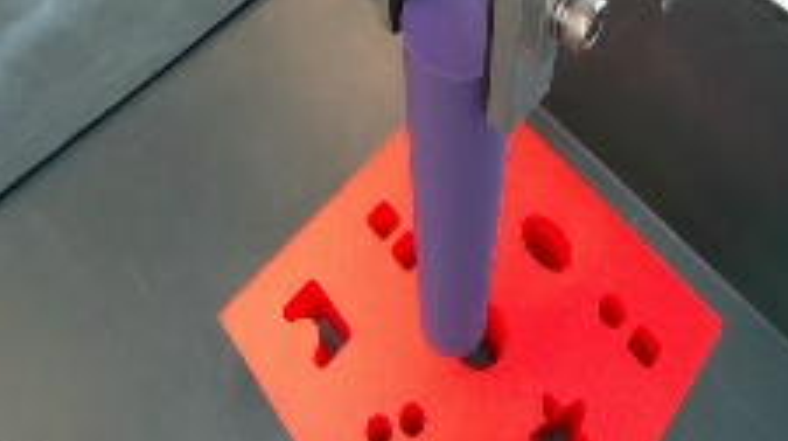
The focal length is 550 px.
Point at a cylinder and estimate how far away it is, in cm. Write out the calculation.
Pixel: (457, 173)
Edges: (409, 164), (507, 157)
Size in pixels = √((507 − 409)² + (164 − 157)²) = 98 px
Actual size ≈ 3.1 cm
Distance from the camera = focal length × actual size ÷ size in pixels = 550 × 3.1 ÷ 98 = 17.4 cm
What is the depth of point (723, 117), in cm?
35.4
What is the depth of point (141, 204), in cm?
44.0
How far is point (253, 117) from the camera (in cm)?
47.7
